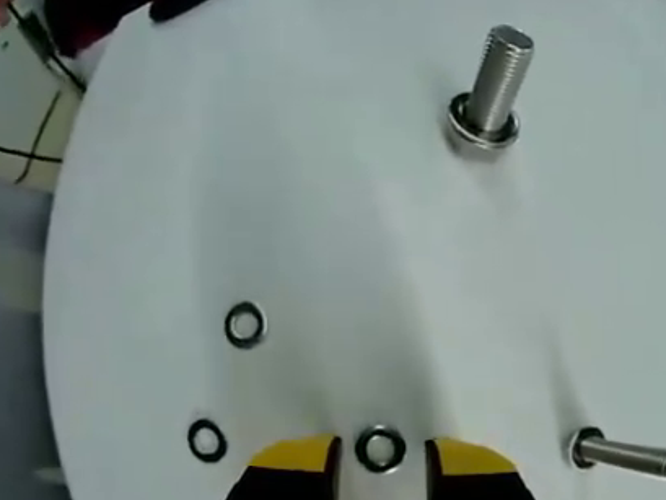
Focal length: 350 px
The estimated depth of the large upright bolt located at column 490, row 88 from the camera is 0.121 metres.
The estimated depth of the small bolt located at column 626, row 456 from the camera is 0.066 metres.
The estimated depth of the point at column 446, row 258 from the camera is 0.138 metres.
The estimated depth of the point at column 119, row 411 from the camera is 0.129 metres.
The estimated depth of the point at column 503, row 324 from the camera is 0.125 metres.
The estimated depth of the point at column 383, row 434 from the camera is 0.115 metres.
